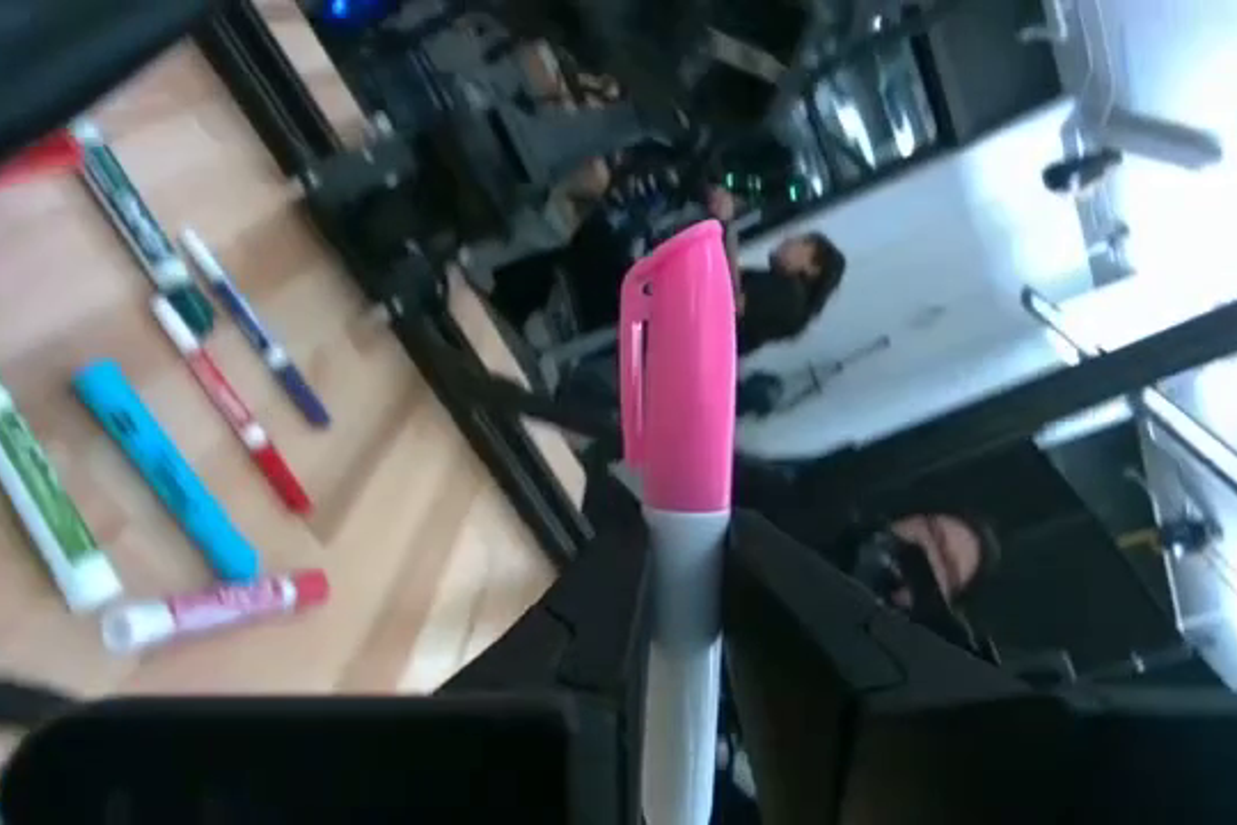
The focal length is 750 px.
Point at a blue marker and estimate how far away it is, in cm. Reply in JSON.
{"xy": [104, 390], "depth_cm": 33.2}
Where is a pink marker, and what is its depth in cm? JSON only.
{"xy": [679, 344], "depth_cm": 9.8}
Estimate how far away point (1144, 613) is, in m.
2.045
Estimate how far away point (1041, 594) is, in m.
2.280
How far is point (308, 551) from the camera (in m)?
0.429
